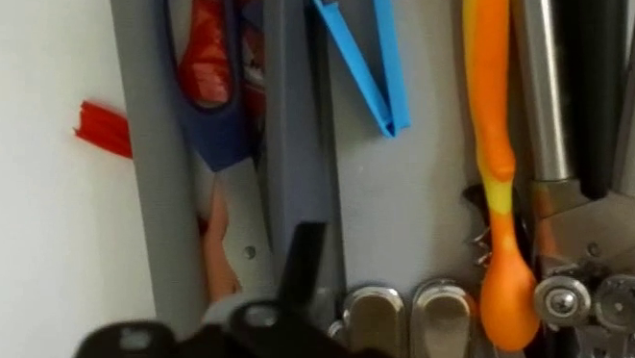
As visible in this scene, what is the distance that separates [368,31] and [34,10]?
0.408 ft

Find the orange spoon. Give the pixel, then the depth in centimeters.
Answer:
(491, 102), 24.8 centimeters

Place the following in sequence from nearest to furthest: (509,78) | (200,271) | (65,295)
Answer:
(509,78)
(200,271)
(65,295)

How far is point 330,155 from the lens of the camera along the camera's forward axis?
268 millimetres

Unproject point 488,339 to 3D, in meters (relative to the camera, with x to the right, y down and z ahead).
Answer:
(0.069, 0.064, 0.278)

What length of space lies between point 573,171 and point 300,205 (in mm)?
98

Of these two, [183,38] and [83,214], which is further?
[83,214]

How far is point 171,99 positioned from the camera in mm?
260

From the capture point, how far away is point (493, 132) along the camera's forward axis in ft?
0.817

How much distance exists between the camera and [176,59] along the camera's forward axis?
263mm

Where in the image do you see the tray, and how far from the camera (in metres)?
(290, 65), 0.222 metres

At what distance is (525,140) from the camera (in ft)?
0.849

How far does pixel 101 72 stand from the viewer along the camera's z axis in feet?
0.905

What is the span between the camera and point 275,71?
21.7 cm

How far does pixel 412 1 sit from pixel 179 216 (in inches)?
4.64

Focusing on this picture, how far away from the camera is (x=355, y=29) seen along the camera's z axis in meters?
0.252

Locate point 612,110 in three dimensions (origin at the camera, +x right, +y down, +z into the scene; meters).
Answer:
(0.100, -0.023, 0.231)

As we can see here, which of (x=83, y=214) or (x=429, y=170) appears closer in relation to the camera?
(x=429, y=170)

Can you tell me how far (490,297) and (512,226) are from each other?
27 millimetres

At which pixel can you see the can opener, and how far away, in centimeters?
(597, 233), 24.3 centimeters
